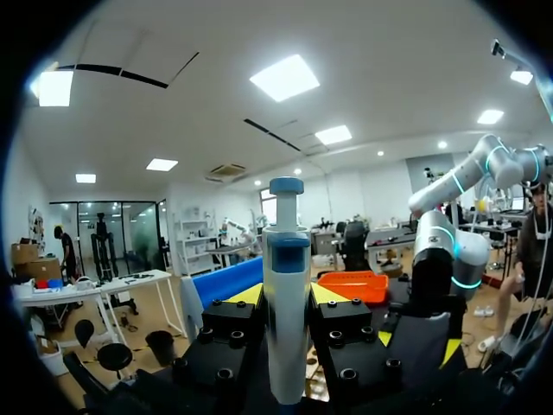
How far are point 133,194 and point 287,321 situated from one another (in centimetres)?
620.4

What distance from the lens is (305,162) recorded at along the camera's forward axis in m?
4.393

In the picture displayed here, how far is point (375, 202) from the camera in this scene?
4886 millimetres

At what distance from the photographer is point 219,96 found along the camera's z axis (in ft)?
5.670

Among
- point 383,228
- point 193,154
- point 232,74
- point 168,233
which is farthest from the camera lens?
point 168,233

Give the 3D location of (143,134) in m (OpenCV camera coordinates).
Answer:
(-2.128, -1.227, 1.907)

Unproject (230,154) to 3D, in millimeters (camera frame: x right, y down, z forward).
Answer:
(-1133, -1272, 3477)

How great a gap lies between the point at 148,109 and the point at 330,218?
204.37 inches

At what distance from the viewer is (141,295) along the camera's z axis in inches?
100.45

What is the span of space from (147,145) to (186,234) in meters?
2.676

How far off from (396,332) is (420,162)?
5668mm

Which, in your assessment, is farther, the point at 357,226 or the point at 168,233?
the point at 168,233

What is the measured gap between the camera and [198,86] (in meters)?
1.446

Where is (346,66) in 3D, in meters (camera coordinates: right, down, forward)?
(0.655, -1.641, 1.416)

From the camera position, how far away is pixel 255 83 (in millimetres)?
1560

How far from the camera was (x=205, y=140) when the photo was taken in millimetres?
2684

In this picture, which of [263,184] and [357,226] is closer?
[357,226]

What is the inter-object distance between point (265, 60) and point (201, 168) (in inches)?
123.37

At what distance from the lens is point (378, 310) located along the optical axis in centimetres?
53.4

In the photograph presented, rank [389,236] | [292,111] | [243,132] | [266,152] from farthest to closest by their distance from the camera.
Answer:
1. [266,152]
2. [243,132]
3. [292,111]
4. [389,236]

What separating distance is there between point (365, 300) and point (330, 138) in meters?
3.303

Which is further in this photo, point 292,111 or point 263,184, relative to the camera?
point 263,184

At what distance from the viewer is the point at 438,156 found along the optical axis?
3.901 metres
